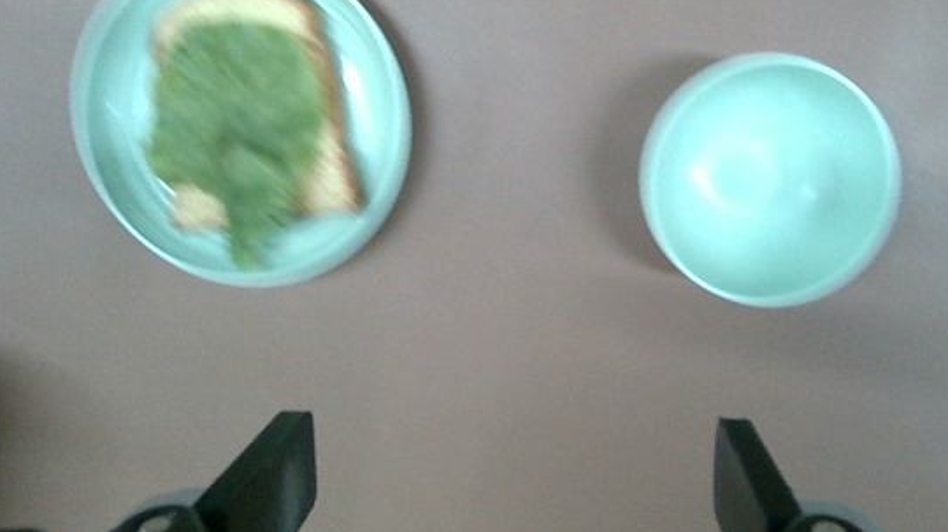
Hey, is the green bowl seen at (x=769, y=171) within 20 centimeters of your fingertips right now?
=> no
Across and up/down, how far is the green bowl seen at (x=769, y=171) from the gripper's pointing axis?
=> right: 13.5 centimeters, up: 5.7 centimeters
